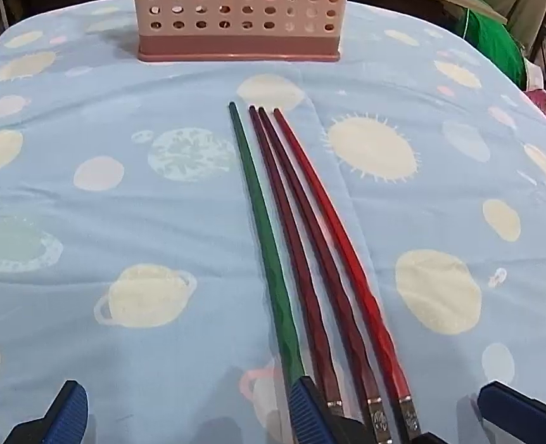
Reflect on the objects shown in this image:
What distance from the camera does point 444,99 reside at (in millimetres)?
331

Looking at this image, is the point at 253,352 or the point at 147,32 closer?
the point at 253,352

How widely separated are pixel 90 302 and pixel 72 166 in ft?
0.316

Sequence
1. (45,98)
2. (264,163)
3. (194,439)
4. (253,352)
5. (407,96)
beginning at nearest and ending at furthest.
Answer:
(194,439)
(253,352)
(264,163)
(45,98)
(407,96)

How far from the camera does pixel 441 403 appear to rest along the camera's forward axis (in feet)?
0.488

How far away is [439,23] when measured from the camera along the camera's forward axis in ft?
2.871

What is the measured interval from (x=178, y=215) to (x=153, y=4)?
20.1cm

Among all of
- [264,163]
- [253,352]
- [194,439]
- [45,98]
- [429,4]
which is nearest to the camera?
[194,439]

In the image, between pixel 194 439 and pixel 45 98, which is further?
pixel 45 98

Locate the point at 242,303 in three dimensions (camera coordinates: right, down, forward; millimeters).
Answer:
(-13, 35, 166)

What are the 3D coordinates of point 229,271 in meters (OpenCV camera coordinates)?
(-0.020, 0.023, 0.176)

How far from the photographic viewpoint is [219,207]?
20.1 cm

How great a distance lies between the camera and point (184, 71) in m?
0.294

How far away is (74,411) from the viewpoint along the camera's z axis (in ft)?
0.294

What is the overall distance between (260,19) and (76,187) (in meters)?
0.211

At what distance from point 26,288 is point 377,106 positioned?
27.2cm

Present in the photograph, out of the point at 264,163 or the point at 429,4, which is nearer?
the point at 264,163

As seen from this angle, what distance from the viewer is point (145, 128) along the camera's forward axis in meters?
0.238

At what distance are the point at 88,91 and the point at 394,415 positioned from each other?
291 mm

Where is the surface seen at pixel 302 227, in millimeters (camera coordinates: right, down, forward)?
(15, 3, 201)

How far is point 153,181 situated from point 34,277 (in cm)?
8.3

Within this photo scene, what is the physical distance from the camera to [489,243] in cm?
21.9

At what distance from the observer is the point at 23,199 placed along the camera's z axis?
187 millimetres
